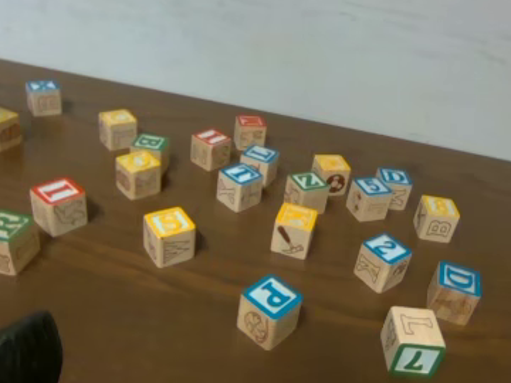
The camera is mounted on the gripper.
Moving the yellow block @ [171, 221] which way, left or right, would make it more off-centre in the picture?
Left.
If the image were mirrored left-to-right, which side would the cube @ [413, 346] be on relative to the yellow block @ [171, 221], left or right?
Left.
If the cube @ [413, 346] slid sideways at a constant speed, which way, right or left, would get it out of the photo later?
Left.
